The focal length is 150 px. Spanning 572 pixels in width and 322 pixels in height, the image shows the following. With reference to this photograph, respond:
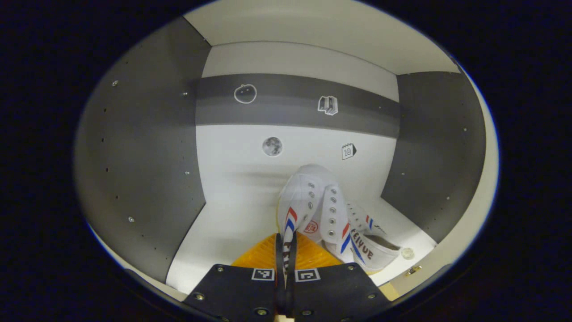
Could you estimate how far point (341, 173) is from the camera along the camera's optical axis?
0.353m

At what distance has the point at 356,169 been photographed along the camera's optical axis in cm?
35.5

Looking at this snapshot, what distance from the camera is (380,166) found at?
1.186ft

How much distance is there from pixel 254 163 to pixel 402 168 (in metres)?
0.385

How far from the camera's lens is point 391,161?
0.354m

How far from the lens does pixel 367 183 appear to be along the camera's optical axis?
37.8 centimetres

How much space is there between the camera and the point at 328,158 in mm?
333

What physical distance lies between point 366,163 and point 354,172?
0.152 feet

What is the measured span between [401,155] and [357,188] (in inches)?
6.73

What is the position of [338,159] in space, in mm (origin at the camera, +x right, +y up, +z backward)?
(129, 7, -337)

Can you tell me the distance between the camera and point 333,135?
310 millimetres

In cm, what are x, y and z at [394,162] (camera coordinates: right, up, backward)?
(31.0, 0.1, -32.2)

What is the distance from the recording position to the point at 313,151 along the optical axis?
1.048 ft

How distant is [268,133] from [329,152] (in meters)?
0.151

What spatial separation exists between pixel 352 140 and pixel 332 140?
58mm

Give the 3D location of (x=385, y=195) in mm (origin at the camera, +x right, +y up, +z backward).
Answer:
(307, -115, -349)

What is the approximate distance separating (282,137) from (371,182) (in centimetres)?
30.8

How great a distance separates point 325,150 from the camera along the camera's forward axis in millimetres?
323
